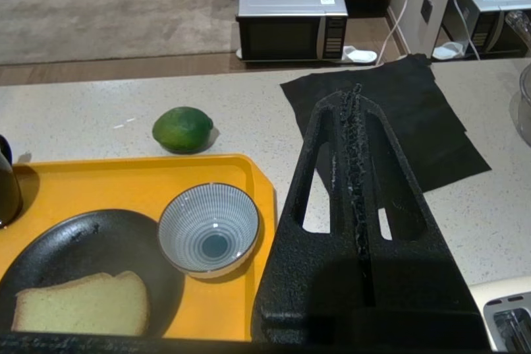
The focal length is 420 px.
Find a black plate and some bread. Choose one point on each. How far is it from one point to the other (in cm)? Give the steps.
Black plate: pixel (102, 241), depth ≈ 51.5 cm
Bread: pixel (96, 305), depth ≈ 45.3 cm
Difference in the image plane ≈ 5.8 cm
Depth difference = 51.5 - 45.3 = 6.2 cm
Straight-line distance = √(difference in the image plane² + depth difference²) = √(5.8² + 6.2²) = 8.5 cm
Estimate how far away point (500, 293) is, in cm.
34.6
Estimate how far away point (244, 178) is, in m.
0.60
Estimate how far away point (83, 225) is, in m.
0.52
